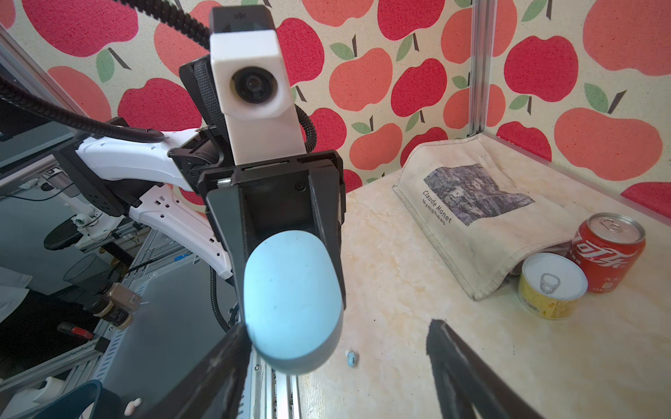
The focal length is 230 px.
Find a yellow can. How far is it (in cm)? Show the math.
Pixel: (553, 280)
Opposite edges: (534, 313), (565, 258)
Size in the image = √((565 - 534)² + (313 - 258)²) = 63 px
Real size ≈ 9.3 cm
Distance = focal length · real size / size in the image = 230 · 9.3 / 63 = 34.0 cm
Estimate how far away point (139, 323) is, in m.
0.637
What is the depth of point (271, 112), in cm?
10.7
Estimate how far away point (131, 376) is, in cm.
53.0
